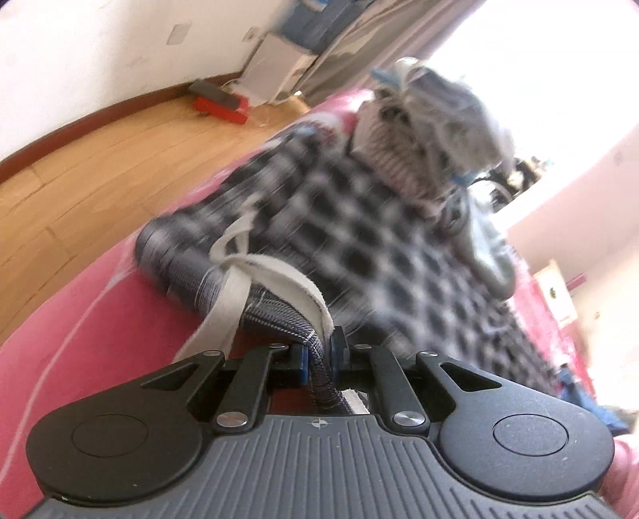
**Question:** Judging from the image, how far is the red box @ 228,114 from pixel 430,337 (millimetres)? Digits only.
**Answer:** 1173

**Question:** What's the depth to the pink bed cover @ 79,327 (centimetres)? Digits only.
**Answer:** 13.9

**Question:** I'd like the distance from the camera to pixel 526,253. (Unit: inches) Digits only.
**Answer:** 68.0

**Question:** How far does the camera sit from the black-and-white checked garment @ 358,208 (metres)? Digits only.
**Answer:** 0.346

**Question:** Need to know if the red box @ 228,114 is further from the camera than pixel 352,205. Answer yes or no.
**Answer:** yes

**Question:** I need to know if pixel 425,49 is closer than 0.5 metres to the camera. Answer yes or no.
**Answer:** no

